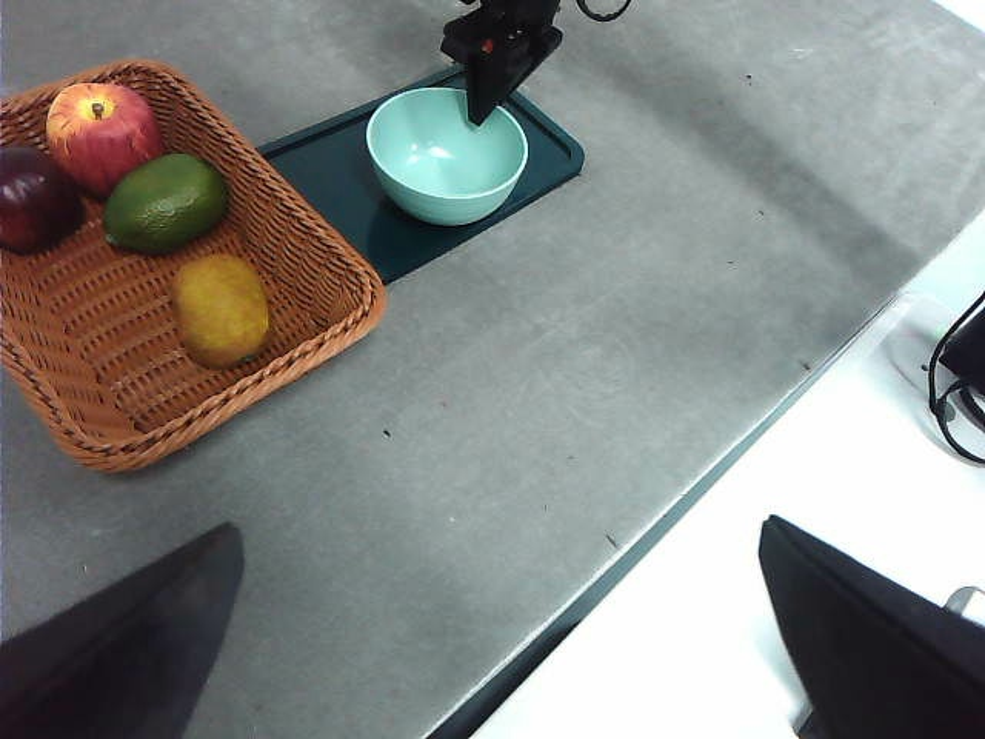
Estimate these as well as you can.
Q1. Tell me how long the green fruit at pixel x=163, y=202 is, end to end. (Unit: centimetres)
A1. 8.2cm

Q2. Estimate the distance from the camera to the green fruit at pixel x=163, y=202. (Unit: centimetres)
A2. 45.2cm

